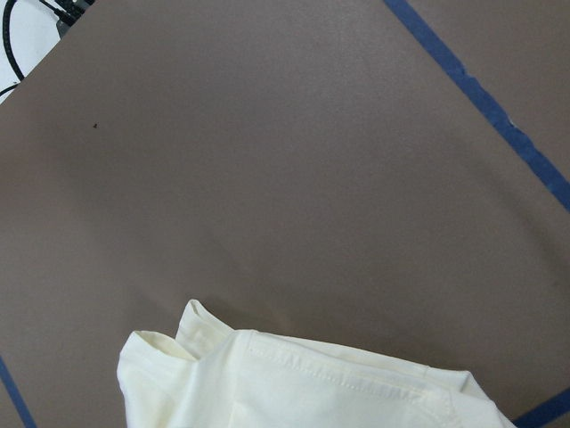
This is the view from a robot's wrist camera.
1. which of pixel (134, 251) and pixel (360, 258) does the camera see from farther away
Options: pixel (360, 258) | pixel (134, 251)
pixel (134, 251)
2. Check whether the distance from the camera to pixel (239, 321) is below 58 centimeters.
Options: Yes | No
Yes
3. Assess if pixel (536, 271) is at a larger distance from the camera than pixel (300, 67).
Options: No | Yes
No
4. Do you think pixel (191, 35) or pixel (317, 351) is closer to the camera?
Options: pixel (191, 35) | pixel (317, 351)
pixel (317, 351)
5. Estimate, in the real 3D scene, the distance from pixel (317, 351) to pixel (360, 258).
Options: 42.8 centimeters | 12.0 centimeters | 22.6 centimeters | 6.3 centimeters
6.3 centimeters
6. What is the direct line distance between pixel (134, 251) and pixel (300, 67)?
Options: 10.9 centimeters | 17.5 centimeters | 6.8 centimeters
17.5 centimeters
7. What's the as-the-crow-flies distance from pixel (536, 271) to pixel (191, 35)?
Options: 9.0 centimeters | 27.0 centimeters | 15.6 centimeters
27.0 centimeters
